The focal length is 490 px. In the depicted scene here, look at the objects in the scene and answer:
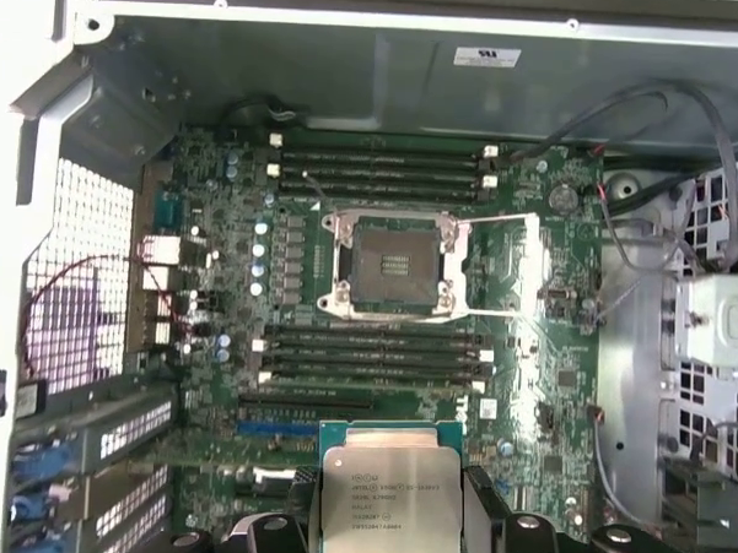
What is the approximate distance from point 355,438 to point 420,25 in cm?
15.6

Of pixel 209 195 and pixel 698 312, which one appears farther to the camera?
pixel 209 195

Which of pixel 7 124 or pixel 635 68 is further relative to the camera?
pixel 635 68

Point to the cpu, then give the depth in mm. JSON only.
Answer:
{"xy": [388, 503], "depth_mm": 142}

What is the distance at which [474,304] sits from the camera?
0.332 metres

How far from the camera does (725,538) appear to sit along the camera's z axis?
0.830 feet

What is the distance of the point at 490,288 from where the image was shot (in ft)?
1.092

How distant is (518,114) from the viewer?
0.295m

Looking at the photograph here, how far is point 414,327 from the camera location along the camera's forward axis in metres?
0.330

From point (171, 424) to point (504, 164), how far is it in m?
0.278

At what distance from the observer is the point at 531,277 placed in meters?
0.283

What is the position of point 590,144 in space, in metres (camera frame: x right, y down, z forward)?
(0.153, -0.092, 0.334)

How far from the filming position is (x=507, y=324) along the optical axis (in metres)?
0.331

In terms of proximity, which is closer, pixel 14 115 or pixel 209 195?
pixel 14 115

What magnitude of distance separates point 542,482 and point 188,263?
0.281 meters

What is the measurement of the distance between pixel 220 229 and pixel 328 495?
0.233 meters

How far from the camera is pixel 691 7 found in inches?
7.45

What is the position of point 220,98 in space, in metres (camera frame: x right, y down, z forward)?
(-0.090, -0.108, 0.296)
